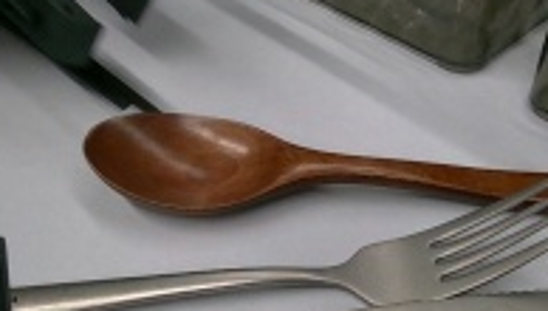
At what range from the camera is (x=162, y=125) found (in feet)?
0.674

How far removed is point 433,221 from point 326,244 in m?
0.033

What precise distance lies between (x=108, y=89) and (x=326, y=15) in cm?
9.8

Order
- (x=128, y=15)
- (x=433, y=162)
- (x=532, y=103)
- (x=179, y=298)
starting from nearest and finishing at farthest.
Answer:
(x=179, y=298)
(x=433, y=162)
(x=532, y=103)
(x=128, y=15)

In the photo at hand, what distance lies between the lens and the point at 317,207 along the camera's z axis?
19.3cm

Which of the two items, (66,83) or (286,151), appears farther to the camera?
(66,83)

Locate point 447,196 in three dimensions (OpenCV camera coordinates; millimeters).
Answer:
(54, 13, 193)

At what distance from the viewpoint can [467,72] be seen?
9.28 inches

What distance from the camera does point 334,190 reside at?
7.79 inches

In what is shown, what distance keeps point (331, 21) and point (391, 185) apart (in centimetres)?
10.3

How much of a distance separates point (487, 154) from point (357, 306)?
0.241ft

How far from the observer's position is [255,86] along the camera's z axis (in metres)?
0.241

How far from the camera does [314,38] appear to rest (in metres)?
0.261

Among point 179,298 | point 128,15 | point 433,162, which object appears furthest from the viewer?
point 128,15

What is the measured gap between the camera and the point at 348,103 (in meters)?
0.229

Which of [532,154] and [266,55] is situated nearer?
[532,154]

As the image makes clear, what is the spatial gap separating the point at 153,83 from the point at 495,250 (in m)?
0.144

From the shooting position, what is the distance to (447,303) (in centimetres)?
16.2

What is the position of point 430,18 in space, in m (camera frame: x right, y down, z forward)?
(0.057, -0.050, 0.233)

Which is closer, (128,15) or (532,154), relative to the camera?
(532,154)

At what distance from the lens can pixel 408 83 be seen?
23.5cm

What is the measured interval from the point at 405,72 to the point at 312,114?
42 mm

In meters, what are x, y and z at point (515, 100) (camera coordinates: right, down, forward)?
(0.085, -0.019, 0.224)
